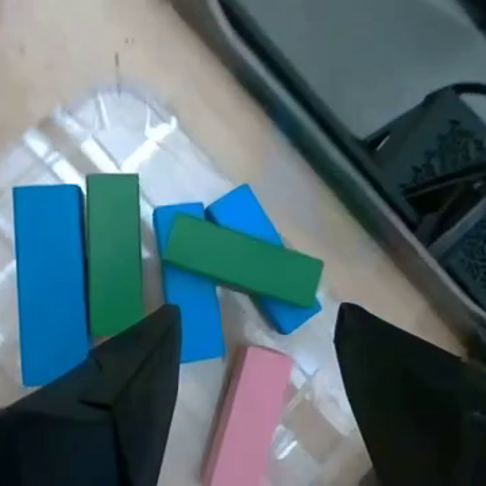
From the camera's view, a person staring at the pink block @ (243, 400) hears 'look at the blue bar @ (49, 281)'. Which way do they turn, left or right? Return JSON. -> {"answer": "left"}
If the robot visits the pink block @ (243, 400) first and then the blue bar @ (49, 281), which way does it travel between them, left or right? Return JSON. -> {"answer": "left"}
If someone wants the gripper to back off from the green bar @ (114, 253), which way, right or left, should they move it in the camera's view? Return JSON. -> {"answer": "right"}
